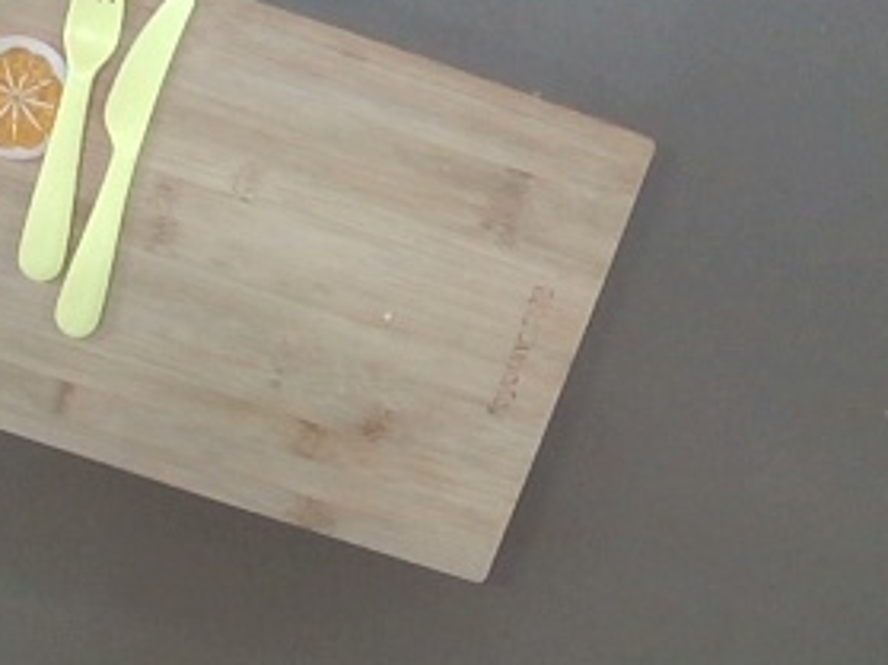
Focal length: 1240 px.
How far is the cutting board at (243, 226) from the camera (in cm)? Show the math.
Physical span ≈ 23.9 cm
Edge pixels: (156, 481), (314, 20)
Apparent span = √((314 - 156)² + (481 - 20)²) = 487 px
Distance = focal length · physical span / apparent span = 1240 · 23.9 / 487 = 60.9 cm
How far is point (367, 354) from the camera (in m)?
0.60
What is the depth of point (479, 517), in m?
0.62
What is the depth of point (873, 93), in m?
0.59
